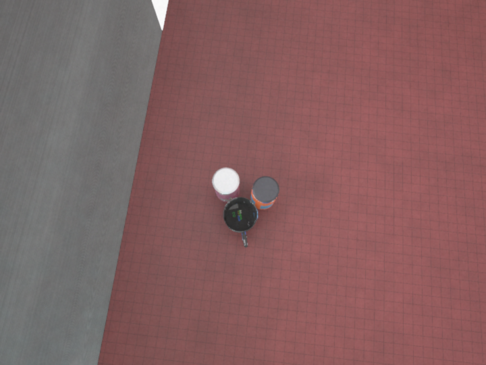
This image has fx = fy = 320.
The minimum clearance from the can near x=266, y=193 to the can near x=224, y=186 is 3.3 centimetres.
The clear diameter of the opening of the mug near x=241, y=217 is 8.5 centimetres.
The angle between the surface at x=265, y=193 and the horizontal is 0 degrees.
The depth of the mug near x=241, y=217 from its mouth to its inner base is 6.9 centimetres.
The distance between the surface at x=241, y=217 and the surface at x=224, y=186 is 13.7 centimetres.
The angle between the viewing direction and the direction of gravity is 13 degrees.
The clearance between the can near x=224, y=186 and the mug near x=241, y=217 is 0.7 centimetres.
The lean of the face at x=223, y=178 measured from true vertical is 90 degrees.
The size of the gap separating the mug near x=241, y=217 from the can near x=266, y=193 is 0.6 centimetres.
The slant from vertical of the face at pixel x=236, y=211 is 90 degrees.
